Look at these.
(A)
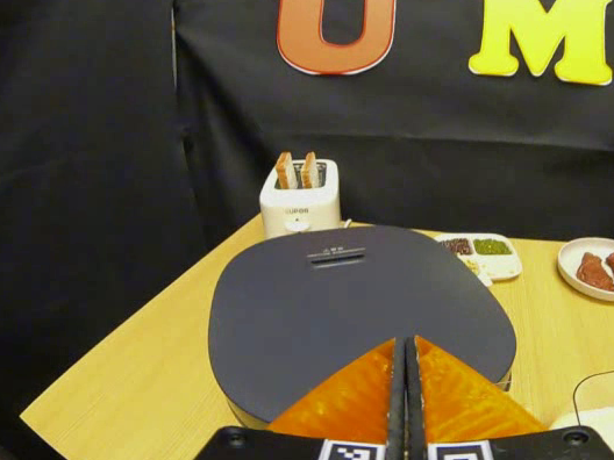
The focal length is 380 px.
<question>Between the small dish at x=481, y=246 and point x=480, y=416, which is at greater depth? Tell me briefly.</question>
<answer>The small dish at x=481, y=246 lies farther out.</answer>
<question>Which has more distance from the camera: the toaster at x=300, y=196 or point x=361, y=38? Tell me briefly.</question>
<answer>Point x=361, y=38.</answer>
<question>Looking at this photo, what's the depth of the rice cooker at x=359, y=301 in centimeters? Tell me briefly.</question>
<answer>I'd say 23.2cm.</answer>
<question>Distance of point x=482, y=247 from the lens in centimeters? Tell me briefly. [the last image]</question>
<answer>64.1cm, roughly.</answer>
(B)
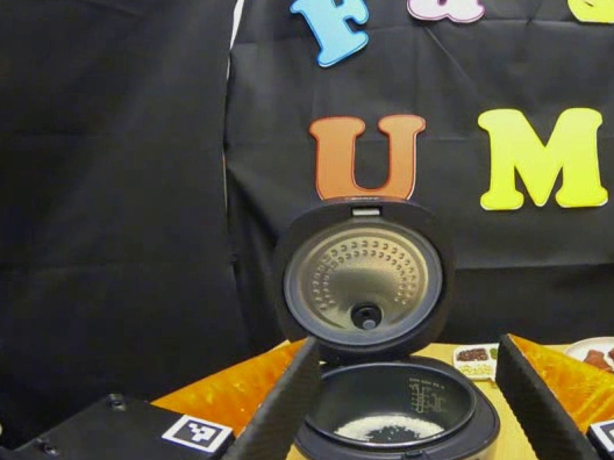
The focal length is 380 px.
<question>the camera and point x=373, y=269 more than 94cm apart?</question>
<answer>No</answer>
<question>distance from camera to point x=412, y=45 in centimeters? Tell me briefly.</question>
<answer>91.1cm or so.</answer>
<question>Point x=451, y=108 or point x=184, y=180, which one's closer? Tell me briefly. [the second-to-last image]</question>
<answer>The closer one is point x=451, y=108.</answer>
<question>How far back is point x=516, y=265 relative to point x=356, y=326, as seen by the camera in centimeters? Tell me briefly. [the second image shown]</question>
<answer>Depth difference is 38.9cm.</answer>
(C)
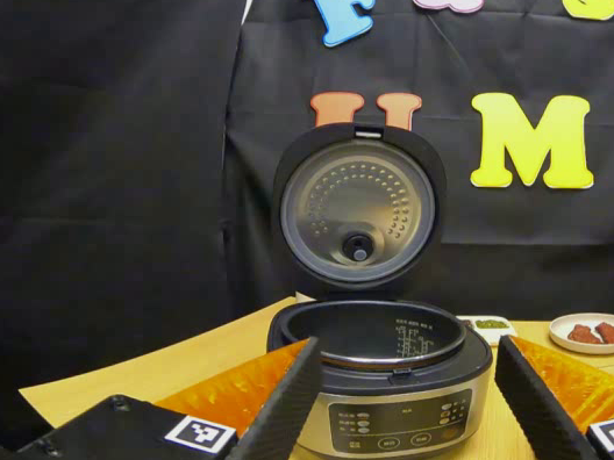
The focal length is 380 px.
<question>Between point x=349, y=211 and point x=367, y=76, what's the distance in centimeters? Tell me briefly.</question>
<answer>It's about 72.8cm.</answer>
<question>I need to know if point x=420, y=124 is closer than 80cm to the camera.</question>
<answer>No</answer>
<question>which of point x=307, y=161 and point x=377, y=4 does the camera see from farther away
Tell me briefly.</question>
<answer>Point x=377, y=4 sits farther back.</answer>
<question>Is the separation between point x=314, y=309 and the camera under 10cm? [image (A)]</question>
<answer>No</answer>
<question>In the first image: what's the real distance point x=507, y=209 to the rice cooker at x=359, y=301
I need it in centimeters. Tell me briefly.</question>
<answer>Estimated: 74.5cm.</answer>
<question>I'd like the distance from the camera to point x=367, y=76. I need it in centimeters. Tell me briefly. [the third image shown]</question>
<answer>Approximately 100.7cm.</answer>
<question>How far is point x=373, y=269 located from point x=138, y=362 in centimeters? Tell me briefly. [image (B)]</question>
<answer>It comes to 85.1cm.</answer>
